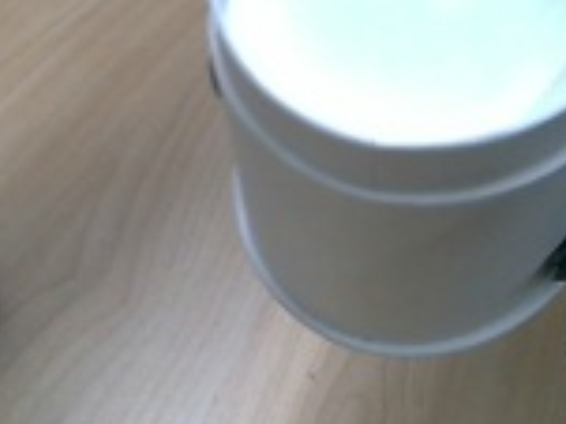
**Question:** Between the spot at pixel (x=312, y=407) and the spot at pixel (x=140, y=80), how much farther out is the latter?
[a] 53 mm [b] 25 mm [c] 12 mm [d] 109 mm
**Answer:** [d]

**Question:** i need the depth for the spot at pixel (x=58, y=294)
[a] 492 mm [b] 782 mm [c] 310 mm [d] 195 mm
**Answer:** [c]

**Question:** Which is the more faraway one, the spot at pixel (x=372, y=377) or the spot at pixel (x=387, y=24)?
[a] the spot at pixel (x=372, y=377) [b] the spot at pixel (x=387, y=24)
**Answer:** [a]

**Question:** Measure how far the spot at pixel (x=140, y=80) and the spot at pixel (x=541, y=73) are from each other.
[a] 549 mm [b] 310 mm [c] 1724 mm [d] 973 mm
**Answer:** [b]

